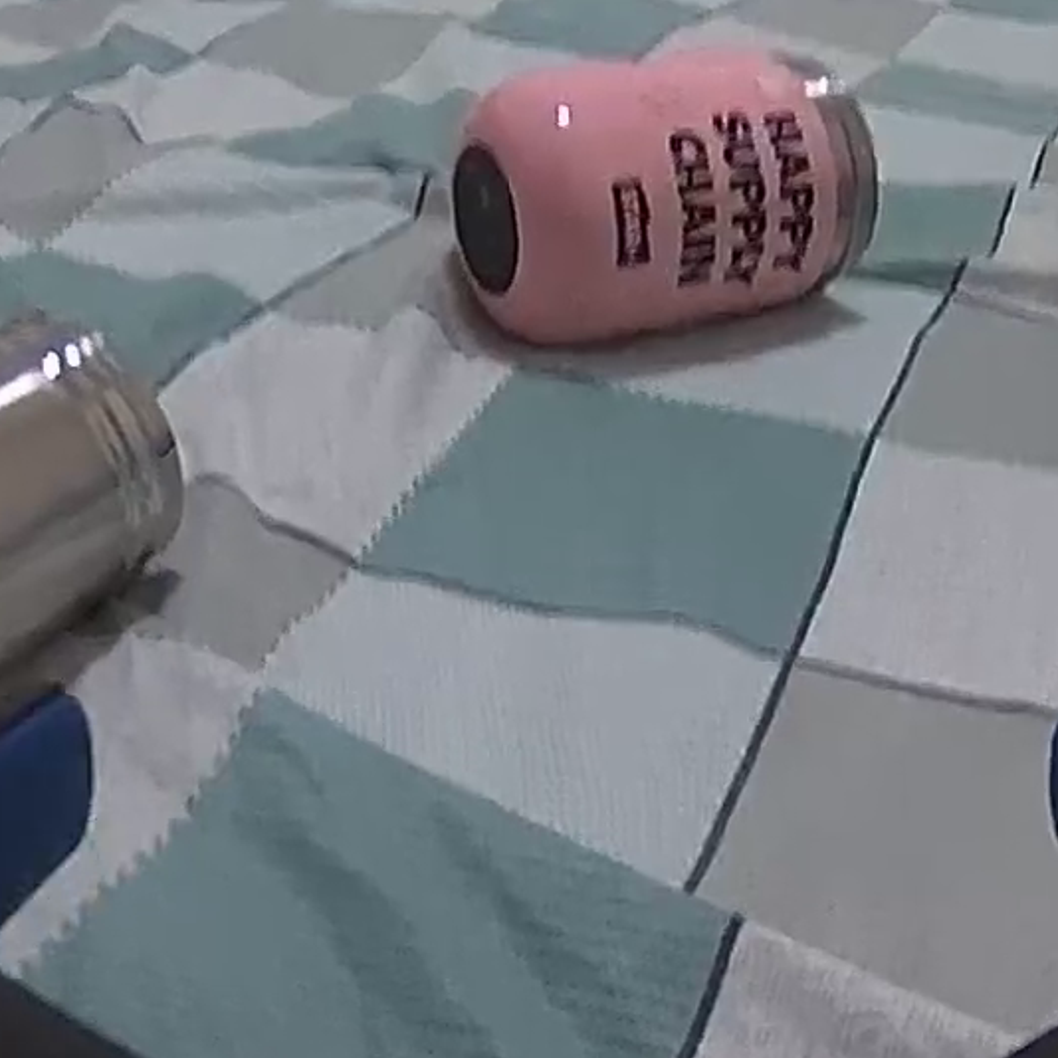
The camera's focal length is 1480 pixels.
How long is the pink cup physically?
0.126 m.

open gripper how much for the pink cup?
0.078 m.

Estimate the camera's range to the pink cup.
0.404 m.

